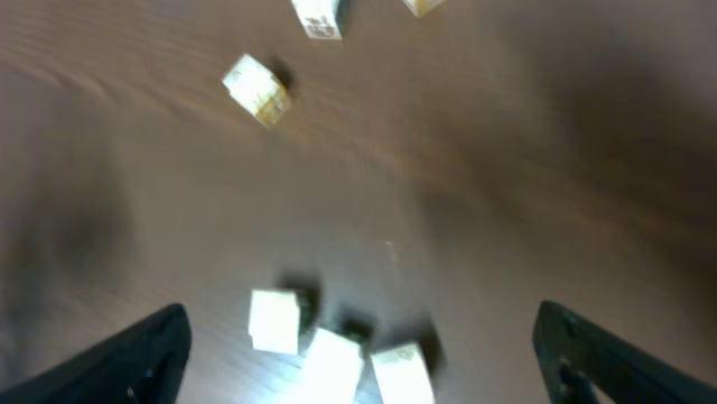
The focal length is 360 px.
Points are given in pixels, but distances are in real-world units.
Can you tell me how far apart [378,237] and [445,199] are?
0.182 ft

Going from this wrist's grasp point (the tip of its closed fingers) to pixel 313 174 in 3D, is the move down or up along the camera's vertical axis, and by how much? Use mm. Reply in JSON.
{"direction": "up", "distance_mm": 55}

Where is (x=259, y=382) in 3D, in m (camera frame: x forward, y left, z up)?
(0.257, 0.068, -0.129)

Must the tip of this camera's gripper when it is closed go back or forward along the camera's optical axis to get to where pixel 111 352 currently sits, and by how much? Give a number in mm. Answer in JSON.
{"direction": "back", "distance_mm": 28}

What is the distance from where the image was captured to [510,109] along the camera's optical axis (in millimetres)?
266

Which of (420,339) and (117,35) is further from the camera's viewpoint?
(117,35)

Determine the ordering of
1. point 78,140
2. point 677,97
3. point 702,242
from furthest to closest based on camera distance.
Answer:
point 78,140, point 677,97, point 702,242

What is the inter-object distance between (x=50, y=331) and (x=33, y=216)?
104mm

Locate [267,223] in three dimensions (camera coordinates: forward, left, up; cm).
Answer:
(28.0, 6.8, -1.8)

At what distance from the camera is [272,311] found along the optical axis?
235mm

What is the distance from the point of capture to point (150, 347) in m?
0.08

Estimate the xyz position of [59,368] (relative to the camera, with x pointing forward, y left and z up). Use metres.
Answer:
(0.062, 0.051, -0.029)

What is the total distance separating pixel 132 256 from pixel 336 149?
0.19 metres

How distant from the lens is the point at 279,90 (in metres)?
0.28

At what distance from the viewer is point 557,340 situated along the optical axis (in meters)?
0.09

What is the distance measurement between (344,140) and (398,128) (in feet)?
0.14

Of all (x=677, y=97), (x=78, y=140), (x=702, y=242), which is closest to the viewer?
(x=702, y=242)

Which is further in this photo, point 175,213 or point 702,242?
point 175,213

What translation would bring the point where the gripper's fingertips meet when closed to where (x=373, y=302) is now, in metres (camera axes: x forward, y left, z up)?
(0.159, -0.013, -0.036)

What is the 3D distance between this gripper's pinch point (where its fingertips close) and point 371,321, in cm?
16.5

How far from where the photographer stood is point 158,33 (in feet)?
1.10

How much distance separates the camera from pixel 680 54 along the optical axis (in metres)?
0.25

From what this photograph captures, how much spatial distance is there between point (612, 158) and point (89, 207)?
41.2cm

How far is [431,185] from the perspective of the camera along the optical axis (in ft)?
0.87

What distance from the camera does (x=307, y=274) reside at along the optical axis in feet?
0.87

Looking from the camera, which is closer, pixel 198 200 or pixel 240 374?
pixel 240 374

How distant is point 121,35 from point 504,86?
0.35 metres
